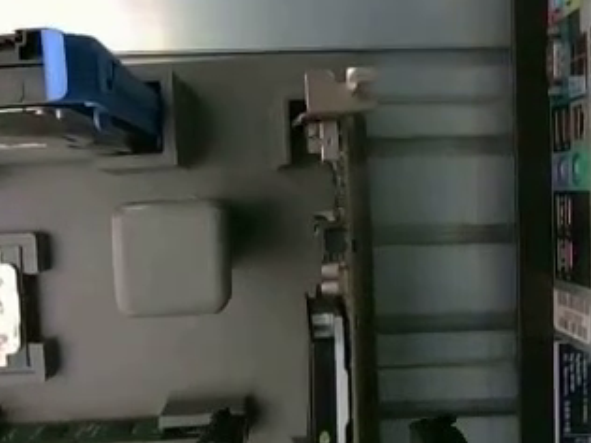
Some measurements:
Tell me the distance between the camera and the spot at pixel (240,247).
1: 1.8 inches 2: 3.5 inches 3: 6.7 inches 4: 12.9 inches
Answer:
4
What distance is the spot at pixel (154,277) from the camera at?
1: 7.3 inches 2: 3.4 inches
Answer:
1
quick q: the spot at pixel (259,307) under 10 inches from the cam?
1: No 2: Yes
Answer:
1
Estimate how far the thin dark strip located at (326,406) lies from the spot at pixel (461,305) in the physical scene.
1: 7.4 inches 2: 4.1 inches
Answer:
2
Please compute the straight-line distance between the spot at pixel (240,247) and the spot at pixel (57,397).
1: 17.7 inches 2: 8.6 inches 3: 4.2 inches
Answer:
3
